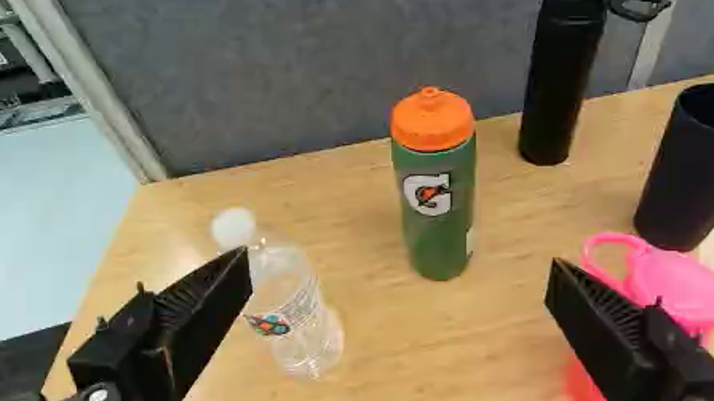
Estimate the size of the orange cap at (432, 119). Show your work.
True span ≈ 6.5 cm
Edge pixels: (392, 119), (472, 119)
Apparent span = 472 − 392 = 80 px
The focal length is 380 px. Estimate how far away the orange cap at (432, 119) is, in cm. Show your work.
Depth = focal length × true span ÷ apparent span = 380 × 6.5 ÷ 80 = 30.9 cm
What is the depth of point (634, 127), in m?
0.589
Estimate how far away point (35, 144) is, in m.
2.039
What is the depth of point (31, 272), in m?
1.354
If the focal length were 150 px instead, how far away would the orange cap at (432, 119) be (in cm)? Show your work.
Depth = focal length × true span ÷ apparent span = 150 × 6.5 ÷ 80 = 12.2 cm
